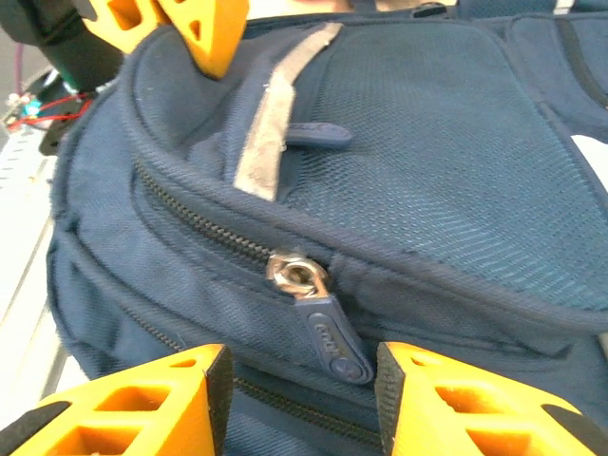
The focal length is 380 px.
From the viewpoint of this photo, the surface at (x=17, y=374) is 24 centimeters away.
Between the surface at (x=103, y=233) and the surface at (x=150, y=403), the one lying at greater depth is the surface at (x=103, y=233).
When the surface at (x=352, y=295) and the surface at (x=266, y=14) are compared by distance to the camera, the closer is the surface at (x=352, y=295).
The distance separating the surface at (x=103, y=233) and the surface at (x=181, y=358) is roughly 5 centimeters.
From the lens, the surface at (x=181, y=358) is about 8 centimeters away.
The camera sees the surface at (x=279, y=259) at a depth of 9 centimeters.
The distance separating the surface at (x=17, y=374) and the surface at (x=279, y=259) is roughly 26 centimeters.
